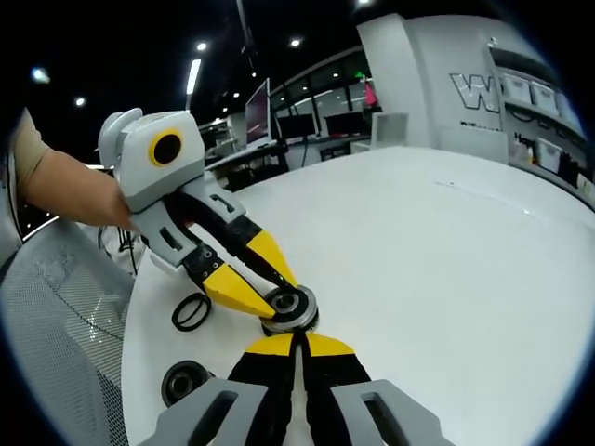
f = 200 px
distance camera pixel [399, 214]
24.8 centimeters
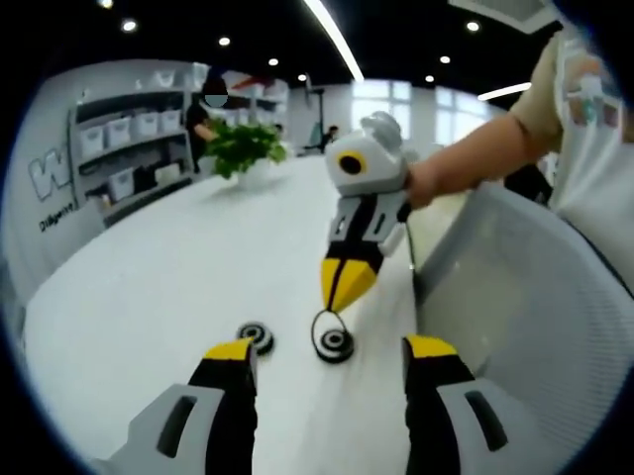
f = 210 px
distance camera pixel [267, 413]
14.8 centimeters
